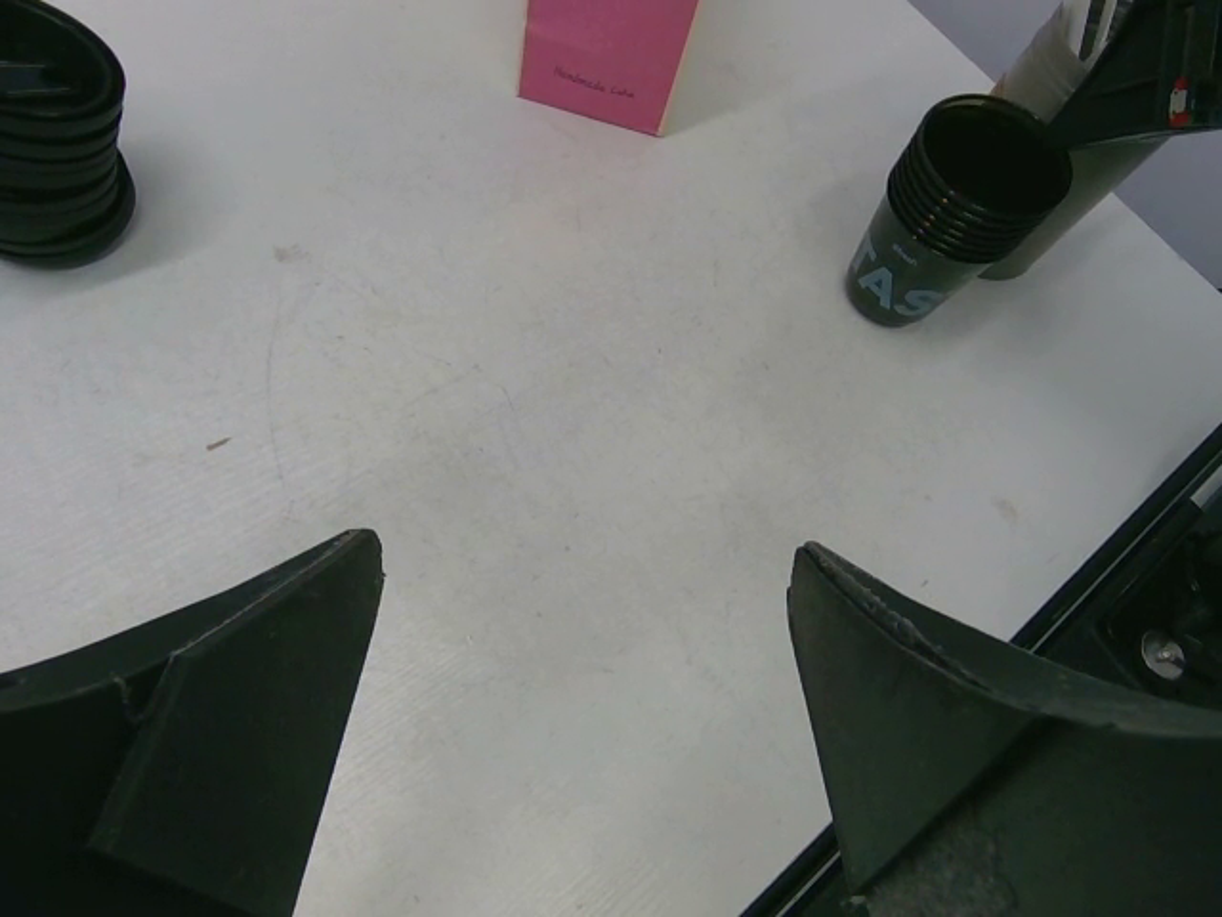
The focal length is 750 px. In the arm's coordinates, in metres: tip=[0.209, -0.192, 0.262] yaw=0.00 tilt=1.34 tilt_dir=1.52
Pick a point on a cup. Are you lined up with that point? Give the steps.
Cup: pixel (978, 176)
Going straight down, the gripper lands at: (492, 717)
Gap right in the picture ≈ 0.263 m
Gap up in the picture ≈ 0.312 m
Picture right, in the arm's axes = (cos(yaw), sin(yaw)) = (cos(0.00), sin(0.00)) = (1.000, 0.000)
Picture up, in the arm's axes = (-sin(yaw), cos(yaw)) = (0.000, 1.000)
Move = gap right * picture right + gap up * picture up = 0.263 * (1.000, 0.000) + 0.312 * (0.000, 1.000) = (0.263, 0.312) m
Goal = tip + move = (0.209, -0.192) + (0.263, 0.312) = (0.472, 0.120) m
Length of the move = sqrt(0.263^2 + 0.312^2) = 0.408 m
Lined up (within 0.02 m)? 0.408 >= 0.02, so no
